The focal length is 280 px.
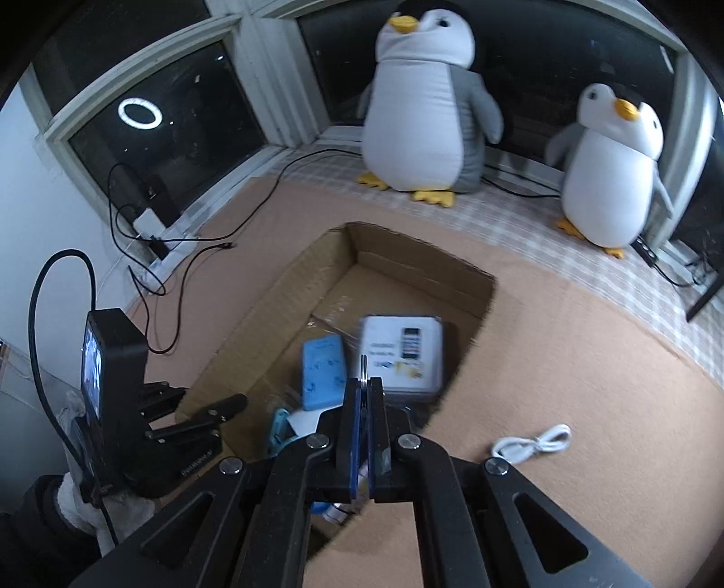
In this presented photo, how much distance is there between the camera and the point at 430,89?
241 mm

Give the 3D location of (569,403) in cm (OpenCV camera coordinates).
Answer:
(18.4, 8.0, 18.9)

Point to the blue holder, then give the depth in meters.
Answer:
[322,371], 0.232 meters

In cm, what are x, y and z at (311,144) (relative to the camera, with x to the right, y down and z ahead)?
(-11.9, -38.9, 54.7)

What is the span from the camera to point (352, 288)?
294 mm

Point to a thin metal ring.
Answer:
(364, 367)

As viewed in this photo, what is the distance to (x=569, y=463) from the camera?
163 millimetres

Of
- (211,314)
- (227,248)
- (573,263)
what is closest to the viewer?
(573,263)

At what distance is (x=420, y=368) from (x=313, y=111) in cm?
58.3

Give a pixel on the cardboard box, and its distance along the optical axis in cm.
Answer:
(420, 265), 25.4 cm

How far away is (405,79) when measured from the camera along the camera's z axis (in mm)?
244

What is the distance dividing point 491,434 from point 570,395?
85 mm

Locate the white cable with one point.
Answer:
(534, 445)

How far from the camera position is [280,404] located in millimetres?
245

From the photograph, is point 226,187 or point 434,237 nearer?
point 434,237

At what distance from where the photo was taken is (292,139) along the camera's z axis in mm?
536

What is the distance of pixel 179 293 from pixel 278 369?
9.84 inches

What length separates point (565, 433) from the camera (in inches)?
6.72

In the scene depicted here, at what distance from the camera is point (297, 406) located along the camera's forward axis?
0.241m

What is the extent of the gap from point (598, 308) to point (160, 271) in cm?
63.4
